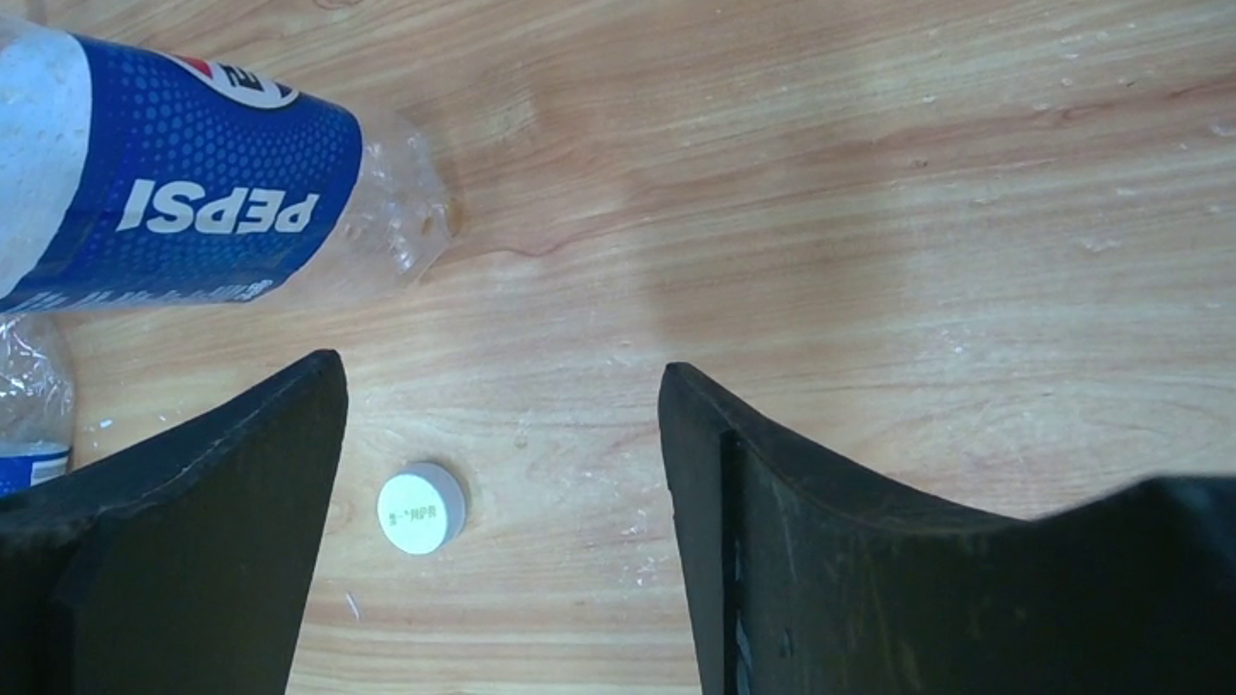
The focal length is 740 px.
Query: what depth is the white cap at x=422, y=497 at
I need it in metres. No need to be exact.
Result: The white cap at x=422, y=497 sits about 0.25 m away.
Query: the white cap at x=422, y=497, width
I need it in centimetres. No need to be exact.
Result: Roughly 3 cm.
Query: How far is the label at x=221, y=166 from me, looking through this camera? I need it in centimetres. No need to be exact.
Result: About 15 cm from the camera.
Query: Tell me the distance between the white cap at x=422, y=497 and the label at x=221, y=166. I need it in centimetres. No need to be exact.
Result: Just about 14 cm.
